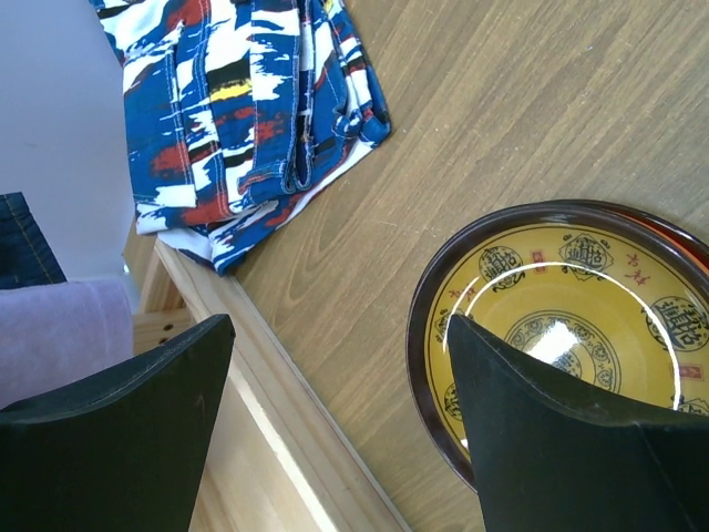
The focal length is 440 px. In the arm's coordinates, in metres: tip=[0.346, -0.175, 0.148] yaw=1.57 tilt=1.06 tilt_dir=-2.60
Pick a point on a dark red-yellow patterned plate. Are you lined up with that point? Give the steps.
Dark red-yellow patterned plate: at (576, 299)
Where the gripper would land if lowered vertically: (484, 302)
Gap right in the image ≈ 0.045 m
Gap up in the image ≈ 0.004 m
Image right, in the arm's axes = (cos(yaw), sin(yaw)) = (cos(1.57), sin(1.57)) = (0.001, 1.000)
Image up, in the arm's axes = (-sin(yaw), cos(yaw)) = (-1.000, 0.001)
Move = gap right * image right + gap up * image up = 0.045 * (0.001, 1.000) + 0.004 * (-1.000, 0.001) = (-0.004, 0.045) m
Target = tip + move = (0.346, -0.175) + (-0.004, 0.045) = (0.342, -0.130) m
Distance to move = sqrt((-0.004)^2 + 0.045^2) = 0.045 m
Lined up (within 0.02 m)? 0.045 >= 0.02, so no
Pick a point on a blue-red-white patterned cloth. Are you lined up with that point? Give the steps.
Blue-red-white patterned cloth: at (244, 111)
Where the gripper would land if lowered vertically: (484, 302)
Gap right in the image ≈ -0.194 m
Gap up in the image ≈ 0.139 m
Image right, in the arm's axes = (cos(yaw), sin(yaw)) = (cos(1.57), sin(1.57)) = (0.001, 1.000)
Image up, in the arm's axes = (-sin(yaw), cos(yaw)) = (-1.000, 0.001)
Move = gap right * image right + gap up * image up = -0.194 * (0.001, 1.000) + 0.139 * (-1.000, 0.001) = (-0.139, -0.194) m
Target = tip + move = (0.346, -0.175) + (-0.139, -0.194) = (0.207, -0.369) m
Distance to move = sqrt((-0.139)^2 + (-0.194)^2) = 0.239 m
Lined up (within 0.02 m)? 0.239 >= 0.02, so no
